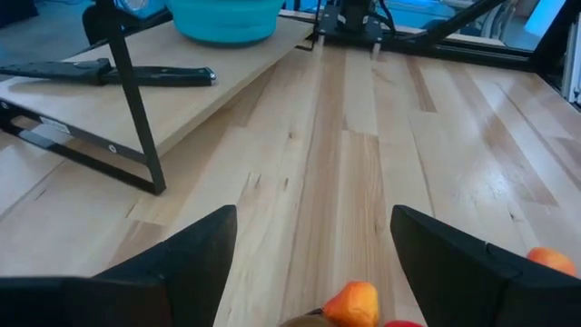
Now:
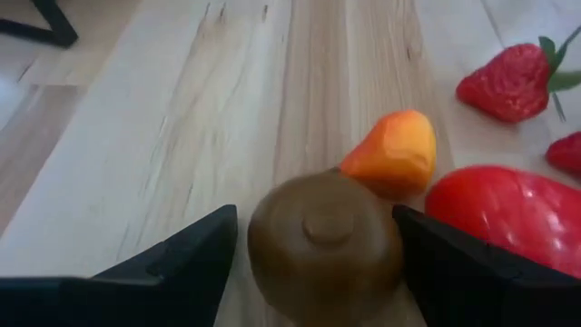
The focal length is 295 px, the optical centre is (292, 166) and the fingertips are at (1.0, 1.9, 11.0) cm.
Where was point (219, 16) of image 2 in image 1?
[256, 184]
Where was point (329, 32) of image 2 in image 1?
[325, 205]
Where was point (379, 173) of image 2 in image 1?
[344, 319]
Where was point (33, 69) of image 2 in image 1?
[135, 209]
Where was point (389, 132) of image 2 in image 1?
[351, 295]
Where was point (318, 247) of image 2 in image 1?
out of view
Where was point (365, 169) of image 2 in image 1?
[336, 315]
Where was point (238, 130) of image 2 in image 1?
[262, 271]
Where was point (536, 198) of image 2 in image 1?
out of view
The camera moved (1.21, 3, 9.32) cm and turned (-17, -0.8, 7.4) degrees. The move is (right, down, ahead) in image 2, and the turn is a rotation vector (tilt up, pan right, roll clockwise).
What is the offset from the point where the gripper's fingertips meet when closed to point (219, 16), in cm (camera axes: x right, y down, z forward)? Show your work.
Same point in image 1: (256, 184)
Lens distortion: small
Corrected for the turn = (256, 184) rotated by (17, 0.8, -7.4) degrees = (256, 100)
Parallax in y = 100 - 16 = 84 px
Pixels from centre = 100 - 166 = -66 px
Depth = (focal length * move down - pixels from centre * move ahead) / parallax = (295 * 3 - (-66) * 9.32) / 84 = (885 - (-615.12)) / 84 = 1500.12 / 84 = 17.9 cm
Right of the camera = (x - centre x) * depth / focal length = (219 - 292) * 17.9 / 295 = -4.4 cm
Down from the camera = (y - centre y) * depth / focal length = (16 - 166) * 17.9 / 295 = -9.1 cm
From the fingertips = (right, down, depth) - fingertips = (-4.4, -9.1, 17.9) - (1.0, 1.9, 11.0) = (-5.4, -11.0, 6.9) cm
Between the fingers? no
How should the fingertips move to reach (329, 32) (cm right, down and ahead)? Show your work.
Same point in image 1: (325, 205)
Lens distortion: small
Corrected for the turn = (325, 205) rotated by (17, 0.8, -7.4) degrees = (329, 112)
Parallax in y = 112 - 32 = 80 px
Pixels from centre = 112 - 166 = -54 px
Depth = (focal length * move down - pixels from centre * move ahead) / parallax = (295 * 3 - (-54) * 9.32) / 80 = (885 - (-503.28)) / 80 = 1388.28 / 80 = 17.4 cm
Right of the camera = (x - centre x) * depth / focal length = (329 - 292) * 17.4 / 295 = 2.2 cm
Down from the camera = (y - centre y) * depth / focal length = (32 - 166) * 17.4 / 295 = -7.9 cm
From the fingertips = (right, down, depth) - fingertips = (2.2, -7.9, 17.4) - (1.0, 1.9, 11.0) = (1.2, -9.8, 6.4) cm
Between the fingers? no
